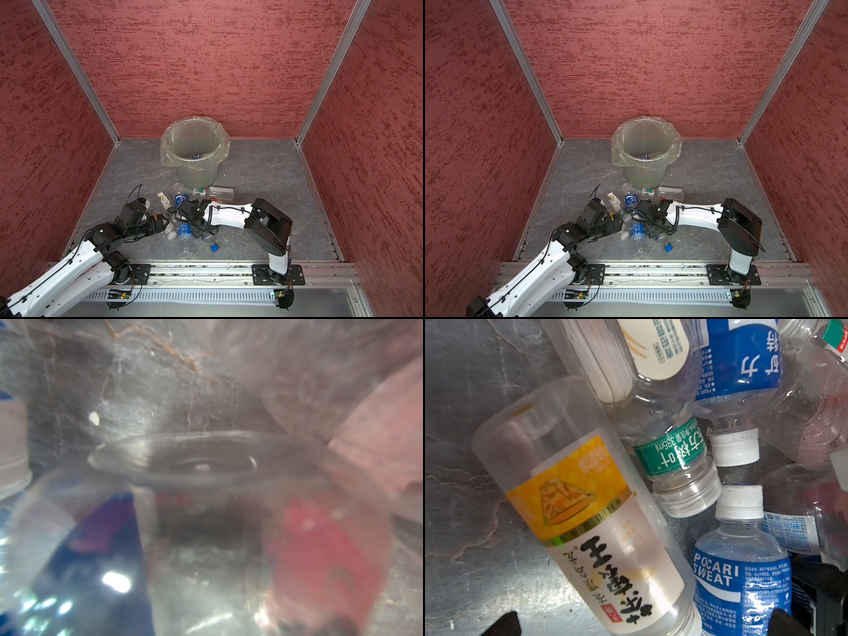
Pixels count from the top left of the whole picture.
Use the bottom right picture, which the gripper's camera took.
1. distance from fingertips to the yellow-labelled bottle @ [582, 520]? Measure in cm.
The gap is 4.4 cm.
2. distance from fingertips to the Pocari Sweat bottle @ [737, 587]? Measure in cm.
The gap is 8.3 cm.
